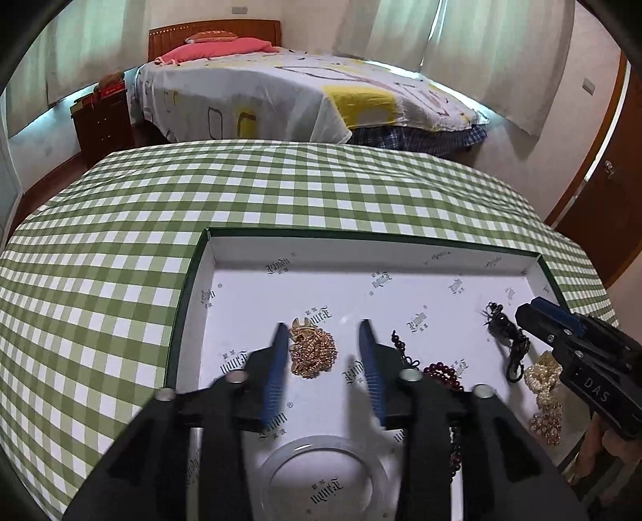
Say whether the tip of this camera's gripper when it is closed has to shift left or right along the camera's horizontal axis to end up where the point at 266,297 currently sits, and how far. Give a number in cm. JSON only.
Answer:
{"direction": "left", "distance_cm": 3.8}

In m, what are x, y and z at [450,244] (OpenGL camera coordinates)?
(0.102, 0.019, -0.181)

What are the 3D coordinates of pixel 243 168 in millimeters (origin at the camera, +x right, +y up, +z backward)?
(-93, 115, -258)

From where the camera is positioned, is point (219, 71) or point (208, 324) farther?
point (219, 71)

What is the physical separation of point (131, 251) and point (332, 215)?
188mm

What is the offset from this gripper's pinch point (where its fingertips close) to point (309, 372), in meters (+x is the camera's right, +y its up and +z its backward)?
(-0.008, -0.025, -0.003)

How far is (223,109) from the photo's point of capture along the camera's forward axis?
0.523 m

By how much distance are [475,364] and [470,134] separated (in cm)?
141.4

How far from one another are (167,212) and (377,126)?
18.27 inches

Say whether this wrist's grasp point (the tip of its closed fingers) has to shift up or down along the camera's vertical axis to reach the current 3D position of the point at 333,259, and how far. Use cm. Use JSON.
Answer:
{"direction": "up", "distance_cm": 4.1}

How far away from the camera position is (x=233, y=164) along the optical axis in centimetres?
26.0

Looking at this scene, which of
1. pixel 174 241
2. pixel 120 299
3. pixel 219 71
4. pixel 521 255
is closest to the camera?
pixel 120 299

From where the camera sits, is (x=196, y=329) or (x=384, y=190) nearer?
(x=196, y=329)

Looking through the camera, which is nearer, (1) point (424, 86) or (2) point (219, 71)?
(2) point (219, 71)

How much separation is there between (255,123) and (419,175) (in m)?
0.381

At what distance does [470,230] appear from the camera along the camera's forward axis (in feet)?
0.834

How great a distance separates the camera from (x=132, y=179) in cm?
22.4

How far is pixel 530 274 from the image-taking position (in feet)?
0.700

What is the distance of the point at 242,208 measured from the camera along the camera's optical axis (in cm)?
21.4

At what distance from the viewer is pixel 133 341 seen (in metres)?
0.122

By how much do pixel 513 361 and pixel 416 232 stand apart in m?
0.155

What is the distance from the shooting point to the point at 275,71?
1.372 feet

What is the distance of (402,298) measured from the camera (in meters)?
0.177

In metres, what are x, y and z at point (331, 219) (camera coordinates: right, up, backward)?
(0.006, 0.045, -0.222)

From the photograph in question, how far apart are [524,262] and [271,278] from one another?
0.264m

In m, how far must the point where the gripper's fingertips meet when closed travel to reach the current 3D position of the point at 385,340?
0.049

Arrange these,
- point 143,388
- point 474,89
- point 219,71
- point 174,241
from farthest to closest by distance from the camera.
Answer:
point 474,89, point 219,71, point 174,241, point 143,388
